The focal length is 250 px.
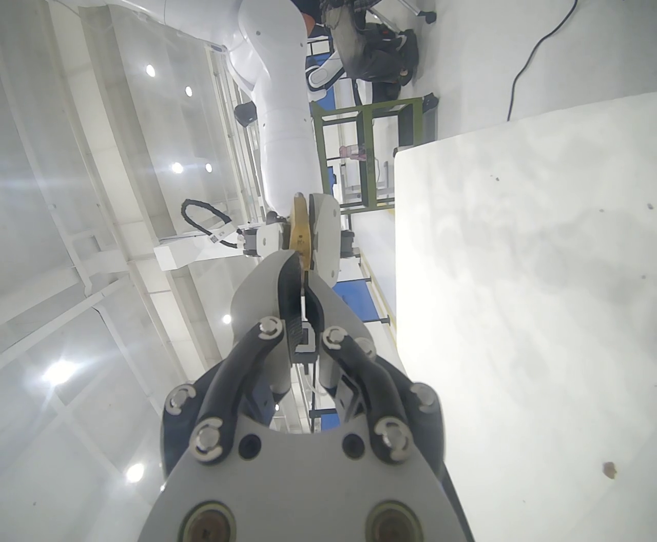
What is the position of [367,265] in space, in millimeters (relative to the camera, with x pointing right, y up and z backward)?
(1160, 182, -5031)

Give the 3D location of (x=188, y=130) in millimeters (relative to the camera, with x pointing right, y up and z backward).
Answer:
(-2183, 2559, -4260)

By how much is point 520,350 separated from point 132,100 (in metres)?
4.91

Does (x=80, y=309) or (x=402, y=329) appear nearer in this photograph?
(x=402, y=329)

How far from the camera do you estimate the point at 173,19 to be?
0.963ft

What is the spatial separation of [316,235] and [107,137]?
416.3cm

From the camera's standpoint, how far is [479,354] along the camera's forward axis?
0.32 m

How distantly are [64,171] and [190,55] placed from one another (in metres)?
3.14

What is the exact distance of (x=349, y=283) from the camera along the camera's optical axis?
16.343 ft

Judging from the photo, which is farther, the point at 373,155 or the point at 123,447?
the point at 123,447

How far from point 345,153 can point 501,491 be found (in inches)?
75.15

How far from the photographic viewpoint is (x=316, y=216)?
0.15 metres

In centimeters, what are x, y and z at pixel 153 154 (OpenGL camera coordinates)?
(-241.7, 184.7, -366.8)

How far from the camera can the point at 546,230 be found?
0.650 ft

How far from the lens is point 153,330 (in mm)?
3511

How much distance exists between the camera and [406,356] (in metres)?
0.67

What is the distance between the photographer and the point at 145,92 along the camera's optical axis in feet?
11.39

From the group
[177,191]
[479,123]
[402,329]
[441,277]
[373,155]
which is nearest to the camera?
[441,277]

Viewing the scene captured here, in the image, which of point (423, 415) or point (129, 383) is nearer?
point (423, 415)

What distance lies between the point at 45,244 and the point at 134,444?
2.67 meters

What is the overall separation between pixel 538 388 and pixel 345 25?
2014 mm

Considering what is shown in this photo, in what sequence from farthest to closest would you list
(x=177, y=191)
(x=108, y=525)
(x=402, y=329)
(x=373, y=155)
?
(x=177, y=191), (x=108, y=525), (x=373, y=155), (x=402, y=329)

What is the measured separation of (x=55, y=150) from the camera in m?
2.56
